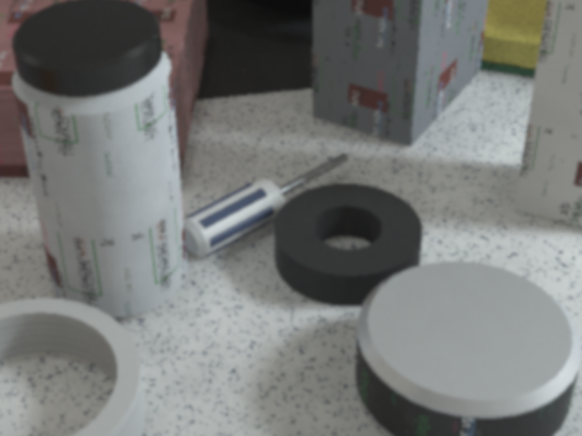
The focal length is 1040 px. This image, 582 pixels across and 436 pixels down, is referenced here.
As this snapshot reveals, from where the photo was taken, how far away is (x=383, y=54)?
0.547 m

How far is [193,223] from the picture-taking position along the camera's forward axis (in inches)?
19.30

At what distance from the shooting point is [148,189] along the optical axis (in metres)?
0.427

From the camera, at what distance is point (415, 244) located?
480 millimetres
